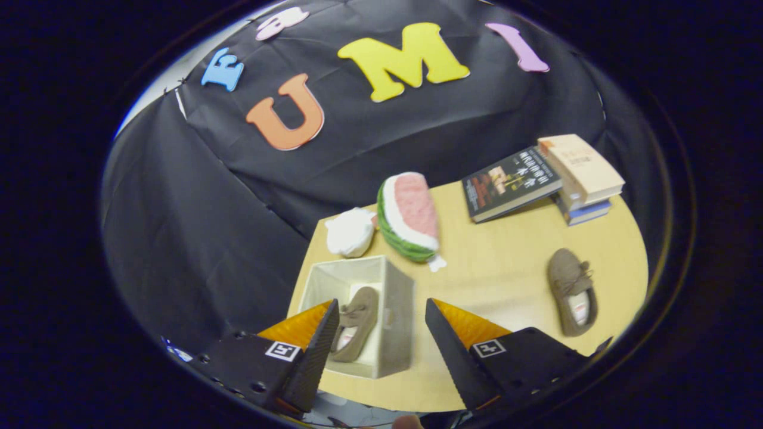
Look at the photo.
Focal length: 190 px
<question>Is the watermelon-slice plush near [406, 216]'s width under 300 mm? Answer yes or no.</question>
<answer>Yes.</answer>
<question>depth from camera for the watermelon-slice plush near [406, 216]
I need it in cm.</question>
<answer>About 43.5 cm.</answer>
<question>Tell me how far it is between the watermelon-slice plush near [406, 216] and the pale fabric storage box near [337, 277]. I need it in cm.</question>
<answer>About 24.7 cm.</answer>
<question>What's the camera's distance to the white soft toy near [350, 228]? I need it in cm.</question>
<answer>About 52.4 cm.</answer>
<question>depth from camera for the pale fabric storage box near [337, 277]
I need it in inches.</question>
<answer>About 17.9 in.</answer>
